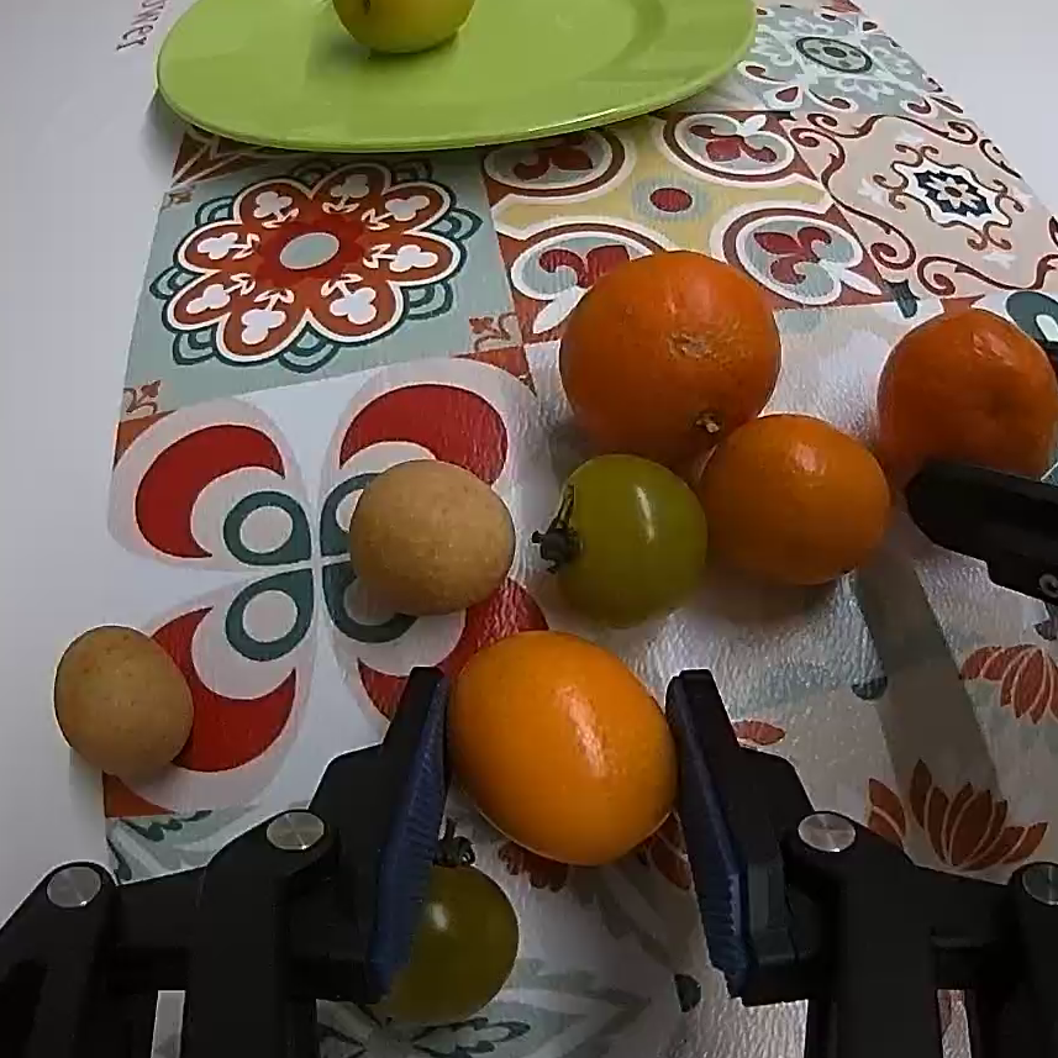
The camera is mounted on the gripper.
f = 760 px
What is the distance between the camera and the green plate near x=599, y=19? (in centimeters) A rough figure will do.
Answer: 25 centimeters
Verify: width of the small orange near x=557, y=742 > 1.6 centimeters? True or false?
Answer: true
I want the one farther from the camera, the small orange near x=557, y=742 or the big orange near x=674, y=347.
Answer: the big orange
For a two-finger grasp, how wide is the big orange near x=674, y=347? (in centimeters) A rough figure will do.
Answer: 4 centimeters
